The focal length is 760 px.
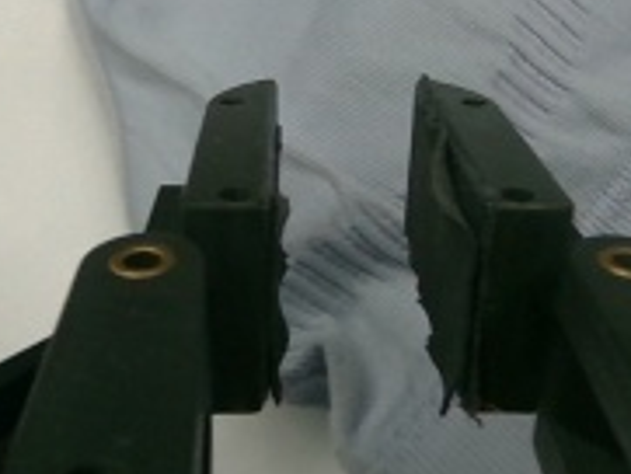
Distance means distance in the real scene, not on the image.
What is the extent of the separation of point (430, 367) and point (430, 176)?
0.176ft

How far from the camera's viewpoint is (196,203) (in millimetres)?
81

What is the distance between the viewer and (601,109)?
0.159 m

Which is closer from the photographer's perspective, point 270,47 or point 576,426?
point 576,426

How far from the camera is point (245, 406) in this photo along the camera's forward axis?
0.090 metres

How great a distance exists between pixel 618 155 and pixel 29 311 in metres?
0.136

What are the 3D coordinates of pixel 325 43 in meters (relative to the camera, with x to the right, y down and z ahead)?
(0.002, -0.047, 0.181)

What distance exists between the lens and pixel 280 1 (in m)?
0.190

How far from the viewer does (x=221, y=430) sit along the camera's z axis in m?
0.159

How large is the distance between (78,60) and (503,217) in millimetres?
161

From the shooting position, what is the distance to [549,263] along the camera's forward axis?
83 millimetres

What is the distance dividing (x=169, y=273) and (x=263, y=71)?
0.117 metres

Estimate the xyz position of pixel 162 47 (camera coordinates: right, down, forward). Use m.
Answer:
(-0.040, -0.049, 0.191)

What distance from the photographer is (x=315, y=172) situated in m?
0.170

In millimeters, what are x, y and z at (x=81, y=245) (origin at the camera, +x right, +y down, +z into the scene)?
(-57, 2, 183)

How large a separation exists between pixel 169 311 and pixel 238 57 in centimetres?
12.8

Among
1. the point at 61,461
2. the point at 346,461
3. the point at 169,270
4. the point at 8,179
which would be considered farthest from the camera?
the point at 8,179

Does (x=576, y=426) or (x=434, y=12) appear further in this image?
(x=434, y=12)

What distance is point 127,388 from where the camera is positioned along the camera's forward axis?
0.061 metres

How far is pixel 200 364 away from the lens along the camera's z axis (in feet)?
0.211

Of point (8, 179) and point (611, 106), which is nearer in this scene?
point (611, 106)

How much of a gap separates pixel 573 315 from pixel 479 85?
0.101m

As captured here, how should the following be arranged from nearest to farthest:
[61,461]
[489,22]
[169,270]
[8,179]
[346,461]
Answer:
[61,461] < [169,270] < [346,461] < [489,22] < [8,179]
